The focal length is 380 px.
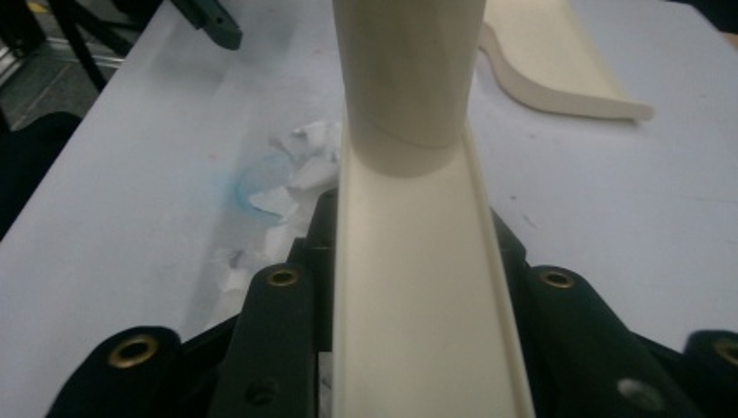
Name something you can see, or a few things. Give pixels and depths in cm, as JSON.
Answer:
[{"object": "brush", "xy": [418, 288], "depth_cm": 7.3}]

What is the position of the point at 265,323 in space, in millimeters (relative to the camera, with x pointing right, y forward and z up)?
(-17, 62, -19)

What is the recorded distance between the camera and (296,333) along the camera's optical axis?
0.196ft

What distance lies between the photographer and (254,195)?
0.574 ft

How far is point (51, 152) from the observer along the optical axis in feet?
0.726

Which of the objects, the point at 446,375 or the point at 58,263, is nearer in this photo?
the point at 446,375

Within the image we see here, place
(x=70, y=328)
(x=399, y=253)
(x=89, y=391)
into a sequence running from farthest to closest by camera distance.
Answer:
1. (x=70, y=328)
2. (x=399, y=253)
3. (x=89, y=391)

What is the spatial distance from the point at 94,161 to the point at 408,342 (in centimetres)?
17.7

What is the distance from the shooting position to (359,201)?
3.41 inches

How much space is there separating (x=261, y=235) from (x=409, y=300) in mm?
107

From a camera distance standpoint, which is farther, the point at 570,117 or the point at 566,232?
the point at 570,117

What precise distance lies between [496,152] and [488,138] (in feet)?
0.038

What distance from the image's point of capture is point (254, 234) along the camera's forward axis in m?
0.163

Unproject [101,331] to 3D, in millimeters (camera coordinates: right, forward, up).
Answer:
(-94, 132, -43)

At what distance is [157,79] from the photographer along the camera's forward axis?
0.694ft

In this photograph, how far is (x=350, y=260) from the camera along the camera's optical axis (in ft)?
0.253

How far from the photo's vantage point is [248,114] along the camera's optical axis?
20.6cm

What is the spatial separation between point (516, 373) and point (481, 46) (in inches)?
10.80
